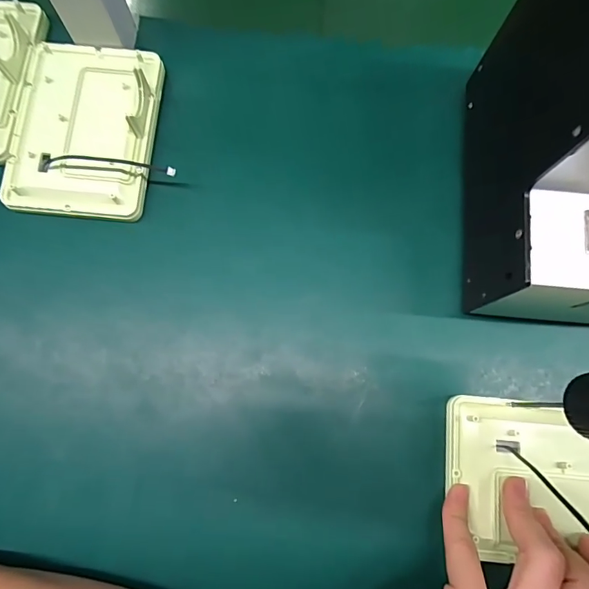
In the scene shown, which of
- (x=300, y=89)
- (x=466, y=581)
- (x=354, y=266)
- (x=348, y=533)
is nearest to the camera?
(x=466, y=581)

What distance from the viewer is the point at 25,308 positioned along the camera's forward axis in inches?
11.24

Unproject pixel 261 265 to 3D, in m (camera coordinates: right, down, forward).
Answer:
(-0.024, -0.020, 0.303)

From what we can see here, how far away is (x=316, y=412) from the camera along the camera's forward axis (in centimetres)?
27.4

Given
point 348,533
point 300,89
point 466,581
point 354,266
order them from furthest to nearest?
point 300,89 → point 354,266 → point 348,533 → point 466,581

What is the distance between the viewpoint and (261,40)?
1.185ft

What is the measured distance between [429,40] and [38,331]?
1.232 ft

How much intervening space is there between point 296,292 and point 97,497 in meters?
0.188

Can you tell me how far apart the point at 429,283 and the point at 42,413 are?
0.930ft

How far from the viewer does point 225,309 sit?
0.965 feet

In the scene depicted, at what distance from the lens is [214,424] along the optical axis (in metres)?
0.266

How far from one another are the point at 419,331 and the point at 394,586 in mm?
164

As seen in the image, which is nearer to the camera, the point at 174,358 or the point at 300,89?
the point at 174,358

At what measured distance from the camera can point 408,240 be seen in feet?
1.007

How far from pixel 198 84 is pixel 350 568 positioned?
14.57 inches

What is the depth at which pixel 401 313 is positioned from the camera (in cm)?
29.4

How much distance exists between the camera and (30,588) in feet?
0.675

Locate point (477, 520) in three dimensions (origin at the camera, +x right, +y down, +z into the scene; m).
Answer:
(0.113, 0.140, 0.246)

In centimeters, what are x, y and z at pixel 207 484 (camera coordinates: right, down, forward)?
(-5.7, 12.4, 25.6)

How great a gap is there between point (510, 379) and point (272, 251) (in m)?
0.191

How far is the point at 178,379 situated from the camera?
0.898 ft

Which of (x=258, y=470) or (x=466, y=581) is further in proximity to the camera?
(x=258, y=470)
